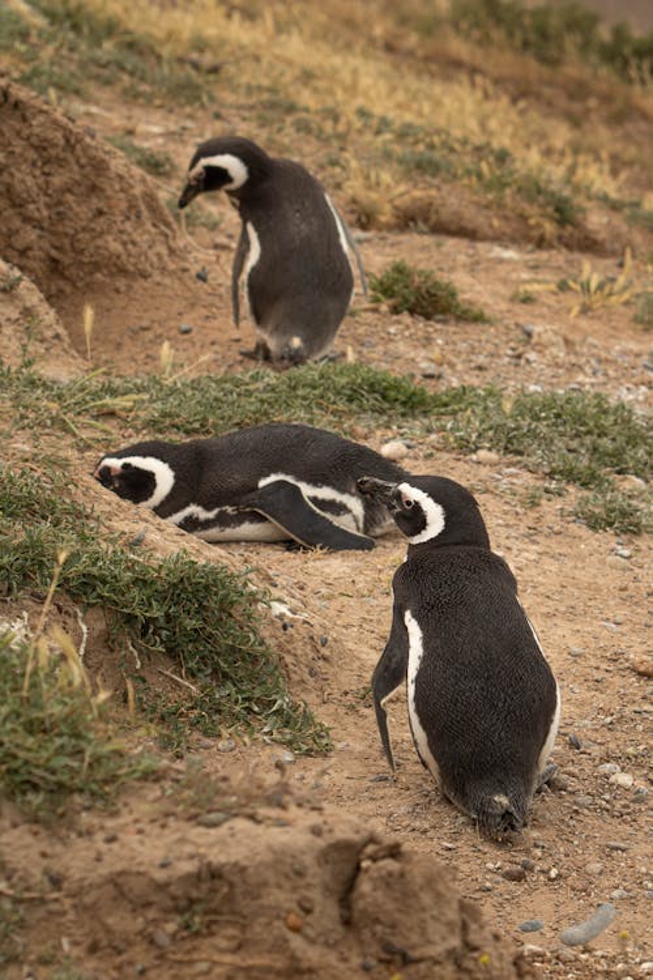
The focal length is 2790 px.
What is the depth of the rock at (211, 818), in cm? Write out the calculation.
Opposite edges: (196, 822), (229, 817)
Real size: about 6.4 cm
Size in the image = sqrt((229 - 196)^2 + (822 - 817)^2) = 33 px
Distance from the camera = focal length * real size / size in the image = 2790 * 6.4 / 33 = 541.1 cm
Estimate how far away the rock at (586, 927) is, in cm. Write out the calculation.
Opposite edges: (564, 945), (615, 908)
Real size: about 16.1 cm
Size in the image = sqrt((615 - 564)^2 + (945 - 908)^2) = 63 px
Distance from the camera = focal length * real size / size in the image = 2790 * 16.1 / 63 = 713.0 cm
